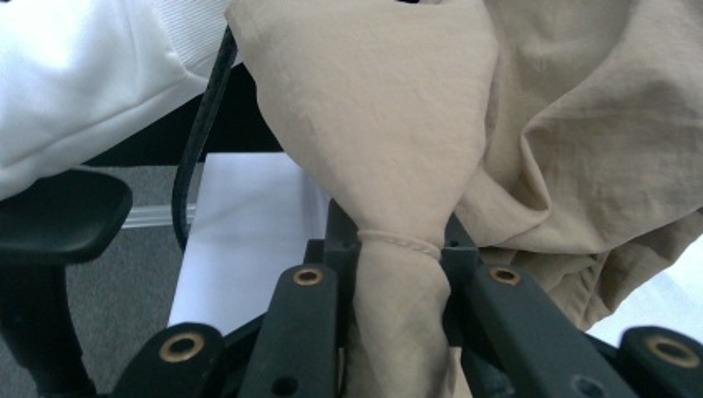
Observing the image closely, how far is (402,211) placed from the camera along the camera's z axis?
8.2cm

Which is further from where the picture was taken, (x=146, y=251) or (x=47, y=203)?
(x=146, y=251)

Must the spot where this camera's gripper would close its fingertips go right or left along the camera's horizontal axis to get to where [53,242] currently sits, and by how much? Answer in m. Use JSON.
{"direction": "left", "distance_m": 0.229}

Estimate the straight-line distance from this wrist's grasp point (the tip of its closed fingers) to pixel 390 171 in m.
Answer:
0.030

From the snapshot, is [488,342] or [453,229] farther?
[453,229]

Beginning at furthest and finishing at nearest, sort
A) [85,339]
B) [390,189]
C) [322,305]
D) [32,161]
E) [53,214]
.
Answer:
[85,339] → [53,214] → [32,161] → [390,189] → [322,305]

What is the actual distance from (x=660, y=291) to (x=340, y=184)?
344mm

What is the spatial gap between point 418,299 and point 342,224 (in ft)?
0.090

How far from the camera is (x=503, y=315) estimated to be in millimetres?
61

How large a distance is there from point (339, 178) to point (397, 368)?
0.043 meters

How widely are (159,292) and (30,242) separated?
2.833 ft

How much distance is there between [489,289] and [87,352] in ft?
3.739

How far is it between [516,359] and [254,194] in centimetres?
32.6

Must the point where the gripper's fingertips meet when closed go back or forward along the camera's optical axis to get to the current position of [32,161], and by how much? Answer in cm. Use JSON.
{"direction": "forward", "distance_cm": 13.6}

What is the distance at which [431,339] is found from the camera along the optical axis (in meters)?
0.070

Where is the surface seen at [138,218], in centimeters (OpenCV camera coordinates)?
(-72.8, 6.7, 122.8)

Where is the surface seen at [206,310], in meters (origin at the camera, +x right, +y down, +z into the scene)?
(-0.105, 0.082, 0.262)

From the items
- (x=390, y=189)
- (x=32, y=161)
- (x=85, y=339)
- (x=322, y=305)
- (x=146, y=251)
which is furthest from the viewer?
(x=146, y=251)

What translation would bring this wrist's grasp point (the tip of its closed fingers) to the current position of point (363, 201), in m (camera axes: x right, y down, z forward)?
(-0.006, -0.006, -0.029)

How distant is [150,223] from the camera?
1217mm

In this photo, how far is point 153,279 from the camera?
106.2 cm

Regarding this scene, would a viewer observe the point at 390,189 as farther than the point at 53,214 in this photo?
No

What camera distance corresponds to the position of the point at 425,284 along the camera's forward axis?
7.4 centimetres

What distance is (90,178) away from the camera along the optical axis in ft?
1.040

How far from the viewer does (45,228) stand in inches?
10.73

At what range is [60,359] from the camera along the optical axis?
15.31 inches

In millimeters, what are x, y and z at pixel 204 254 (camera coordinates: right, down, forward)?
(-122, 47, 300)
